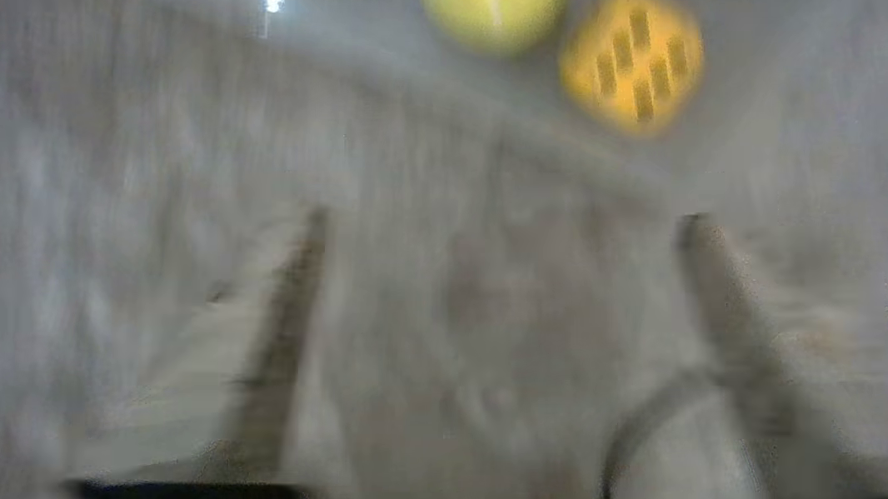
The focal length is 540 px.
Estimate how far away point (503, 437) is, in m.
0.417
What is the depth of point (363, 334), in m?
0.375
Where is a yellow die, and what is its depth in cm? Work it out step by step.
Location: (630, 66)
Edge pixels: (594, 113), (677, 7)
Size in the image = √((677 − 594)² + (113 − 7)²) = 135 px
Real size ≈ 6.3 cm
Depth = focal length × real size ÷ size in the image = 540 × 6.3 ÷ 135 = 25.2 cm
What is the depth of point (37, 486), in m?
0.453
